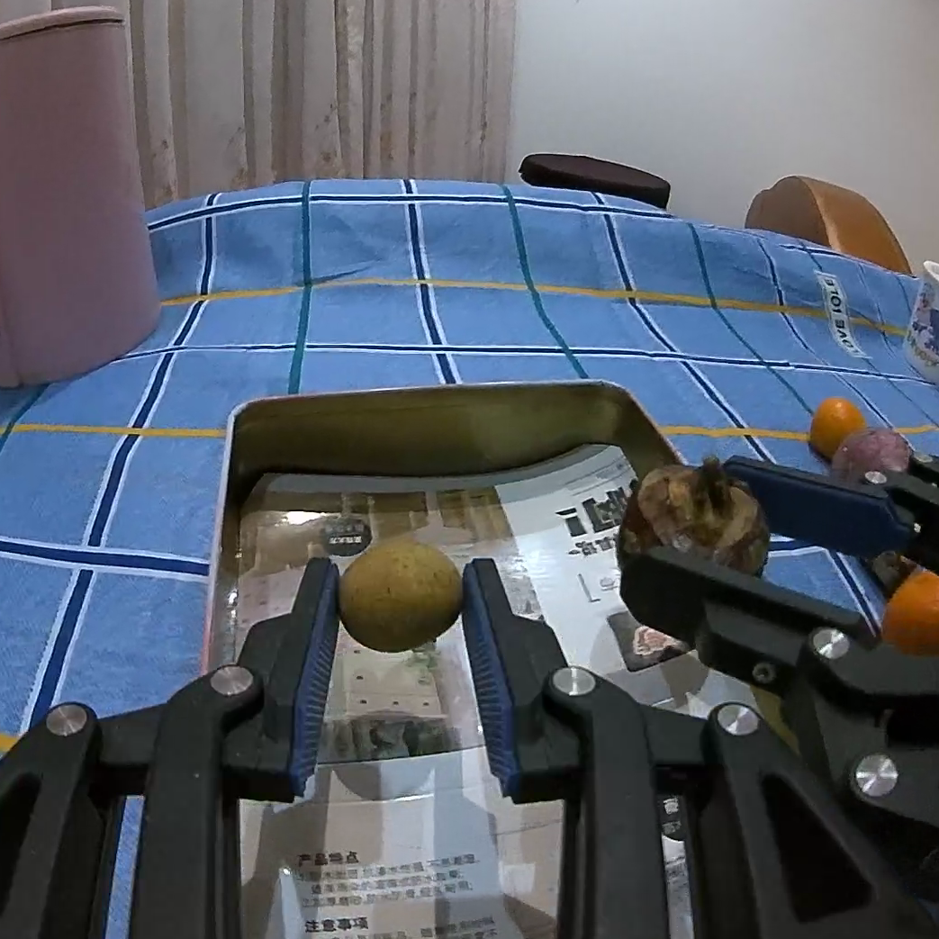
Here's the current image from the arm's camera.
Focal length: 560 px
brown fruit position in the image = x=697, y=520
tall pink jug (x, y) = x=31, y=201
